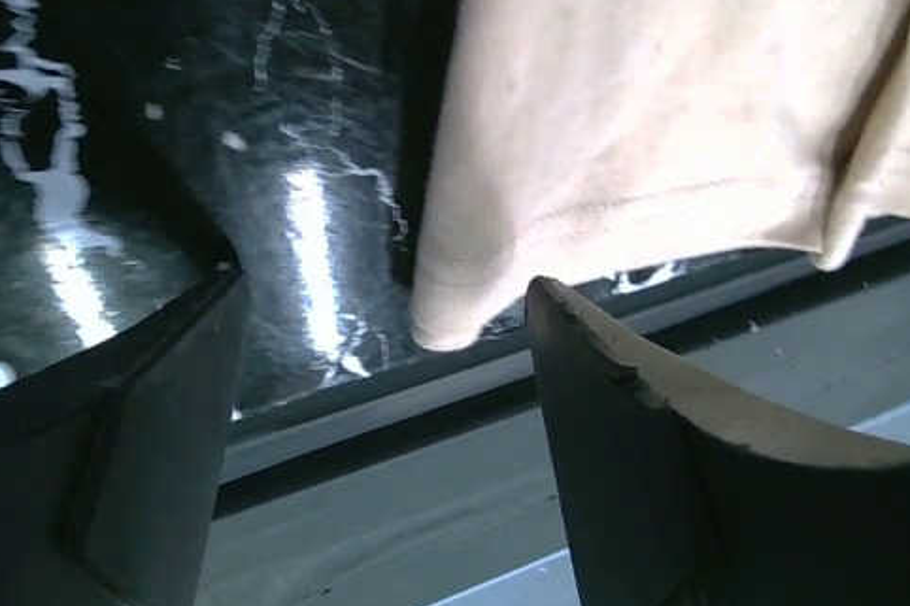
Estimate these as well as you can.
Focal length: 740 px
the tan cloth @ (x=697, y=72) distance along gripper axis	40 millimetres
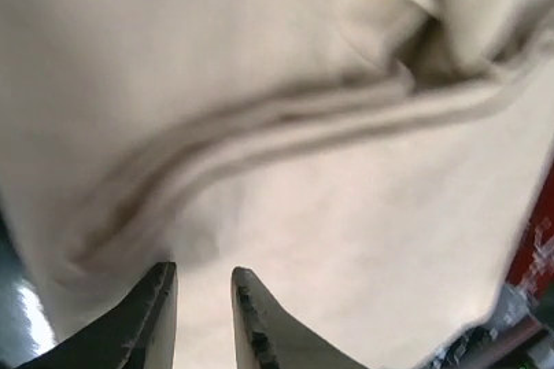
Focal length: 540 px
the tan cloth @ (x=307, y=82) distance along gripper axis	49 millimetres
